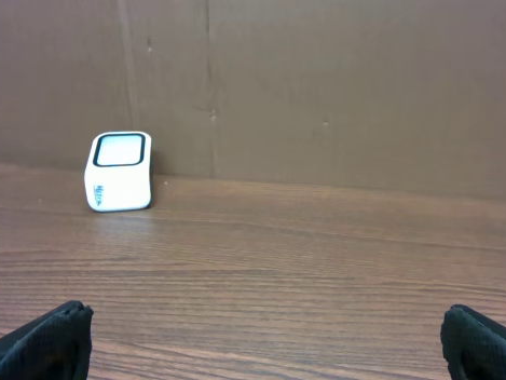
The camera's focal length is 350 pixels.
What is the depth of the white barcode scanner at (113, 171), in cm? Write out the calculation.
Real span ≈ 9.0 cm
Edges: (85, 171), (150, 171)
Span in the image = 150 − 85 = 65 px
Depth = focal length × real span / span in the image = 350 × 9.0 / 65 = 48.5 cm
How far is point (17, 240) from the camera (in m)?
0.45
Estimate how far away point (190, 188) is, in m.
0.61
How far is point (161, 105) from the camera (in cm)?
60.5
